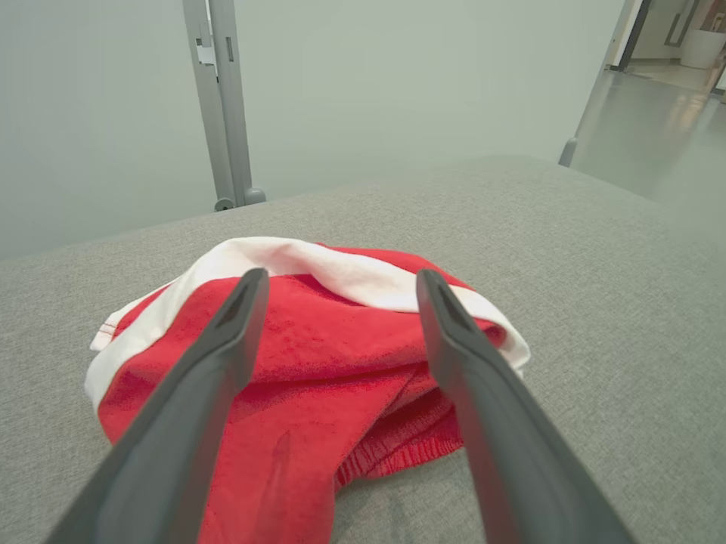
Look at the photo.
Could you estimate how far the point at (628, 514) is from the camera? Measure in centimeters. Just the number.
18.0
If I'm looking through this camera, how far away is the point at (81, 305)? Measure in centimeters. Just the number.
23.9
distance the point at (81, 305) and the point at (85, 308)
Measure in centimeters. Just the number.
0.5
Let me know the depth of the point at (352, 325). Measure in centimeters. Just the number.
15.3
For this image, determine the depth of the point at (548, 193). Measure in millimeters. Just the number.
447
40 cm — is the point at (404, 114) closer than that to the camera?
No.
